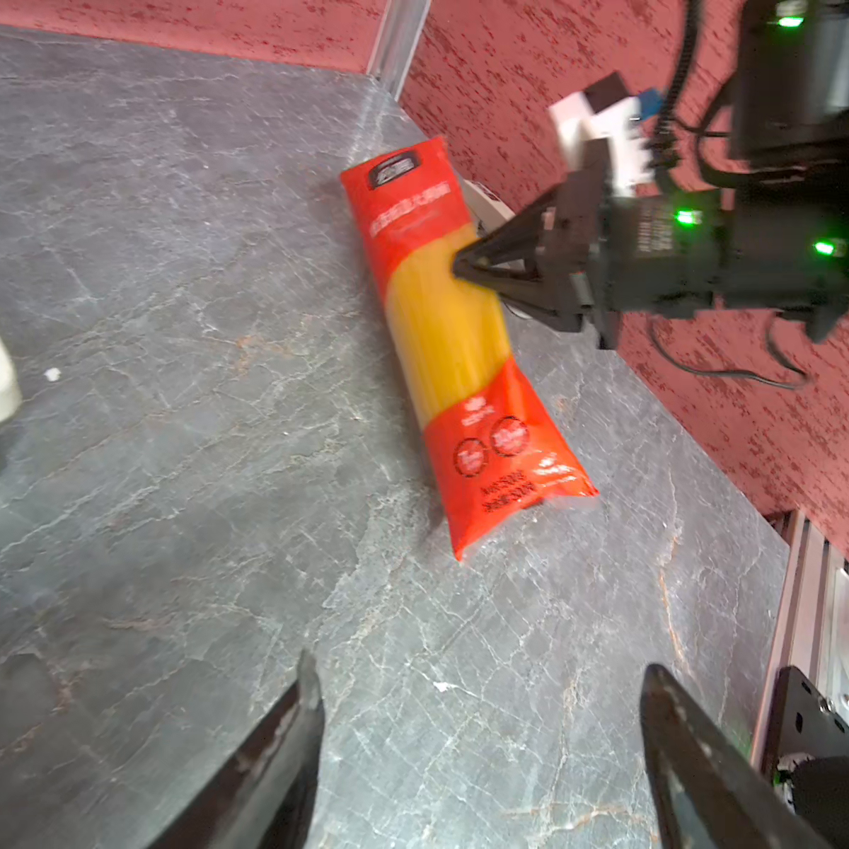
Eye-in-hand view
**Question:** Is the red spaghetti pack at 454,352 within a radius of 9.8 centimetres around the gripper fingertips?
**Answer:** No.

